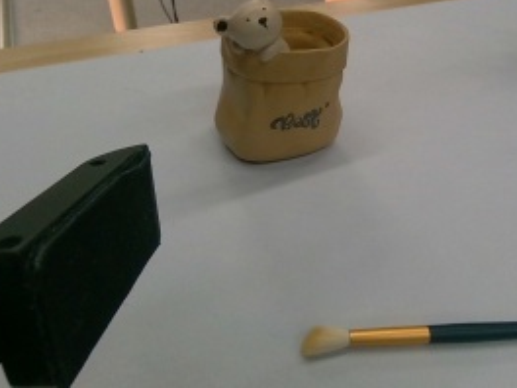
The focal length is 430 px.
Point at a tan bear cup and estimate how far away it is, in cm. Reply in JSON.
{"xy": [279, 116], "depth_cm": 25.2}
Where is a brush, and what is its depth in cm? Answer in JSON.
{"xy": [328, 339], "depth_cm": 17.9}
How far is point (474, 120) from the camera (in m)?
0.34
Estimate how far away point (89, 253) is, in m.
0.07
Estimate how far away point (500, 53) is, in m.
0.44
